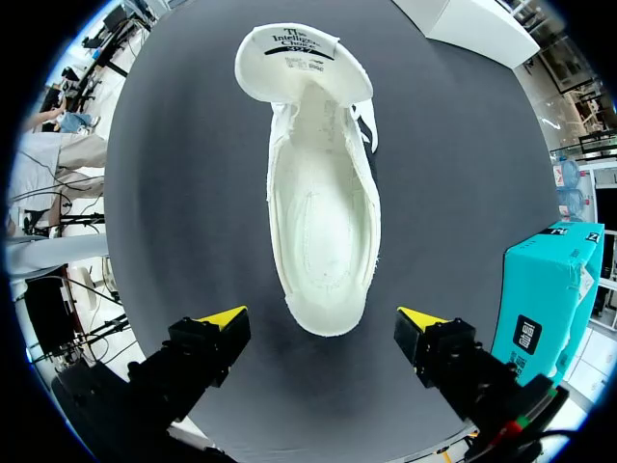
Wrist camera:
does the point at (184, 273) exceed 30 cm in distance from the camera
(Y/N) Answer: N.
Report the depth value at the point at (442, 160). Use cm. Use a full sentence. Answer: The depth at the point at (442, 160) is 21.4 cm.
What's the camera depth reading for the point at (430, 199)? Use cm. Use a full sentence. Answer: From the lens, the point at (430, 199) is about 21.8 cm away.
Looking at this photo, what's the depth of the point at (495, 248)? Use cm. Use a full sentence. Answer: The depth of the point at (495, 248) is 22.3 cm.
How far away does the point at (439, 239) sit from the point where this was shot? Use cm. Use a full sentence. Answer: Measured from the camera, the point at (439, 239) is 22.2 cm away.
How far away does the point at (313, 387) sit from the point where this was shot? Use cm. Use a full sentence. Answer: The range from the camera to the point at (313, 387) is 23.9 cm.
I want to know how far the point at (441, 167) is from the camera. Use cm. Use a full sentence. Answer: Relative to the camera, the point at (441, 167) sits at a depth of 21.5 cm.
